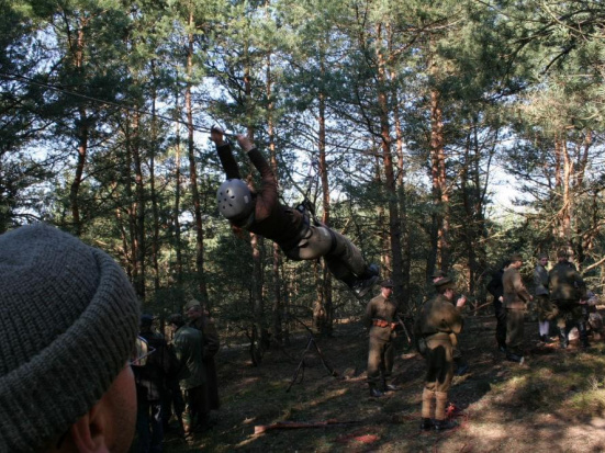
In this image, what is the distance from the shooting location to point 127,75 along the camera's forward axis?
563 inches

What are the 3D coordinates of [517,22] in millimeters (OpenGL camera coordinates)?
(3409, 3236, -8415)

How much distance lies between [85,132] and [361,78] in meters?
7.22

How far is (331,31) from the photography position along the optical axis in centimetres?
1435

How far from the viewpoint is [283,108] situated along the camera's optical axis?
14.6 meters

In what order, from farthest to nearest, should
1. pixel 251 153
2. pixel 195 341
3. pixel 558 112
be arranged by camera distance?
1. pixel 558 112
2. pixel 195 341
3. pixel 251 153

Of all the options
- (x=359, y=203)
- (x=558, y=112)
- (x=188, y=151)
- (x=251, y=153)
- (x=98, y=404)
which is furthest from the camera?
(x=188, y=151)

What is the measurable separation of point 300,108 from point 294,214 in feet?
29.6

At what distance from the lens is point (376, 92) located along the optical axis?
13765mm

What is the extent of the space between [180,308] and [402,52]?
961cm

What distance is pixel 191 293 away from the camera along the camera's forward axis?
51.2ft

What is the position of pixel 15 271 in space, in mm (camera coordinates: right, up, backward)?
(-456, -72, -836)

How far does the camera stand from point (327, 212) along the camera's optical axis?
1750 centimetres

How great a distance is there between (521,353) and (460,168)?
1041cm

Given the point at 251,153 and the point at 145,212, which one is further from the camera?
the point at 145,212

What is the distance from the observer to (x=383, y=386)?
10.2 metres

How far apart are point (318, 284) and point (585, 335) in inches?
360

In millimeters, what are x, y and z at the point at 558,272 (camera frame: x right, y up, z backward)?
(5243, -945, -10897)

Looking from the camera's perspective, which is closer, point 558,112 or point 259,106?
point 558,112

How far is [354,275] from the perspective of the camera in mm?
5956

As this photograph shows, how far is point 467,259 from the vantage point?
23931 mm

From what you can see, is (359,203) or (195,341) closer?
(195,341)

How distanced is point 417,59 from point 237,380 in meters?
10.0
